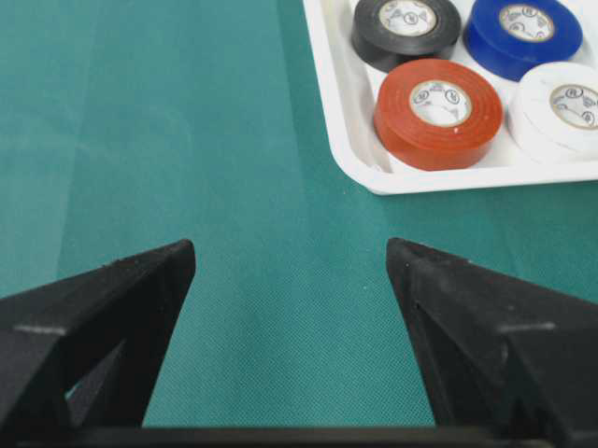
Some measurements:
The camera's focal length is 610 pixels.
camera range to pixel x=376, y=317	307 mm.
camera range to pixel x=311, y=245	328 mm.
camera range to pixel x=562, y=212	347 mm.
camera range to pixel x=160, y=267	130 mm.
camera range to pixel x=573, y=384	78 mm.
camera range to pixel x=430, y=64	376 mm.
3D distance between pixel x=311, y=245 and pixel x=160, y=267	202 mm.
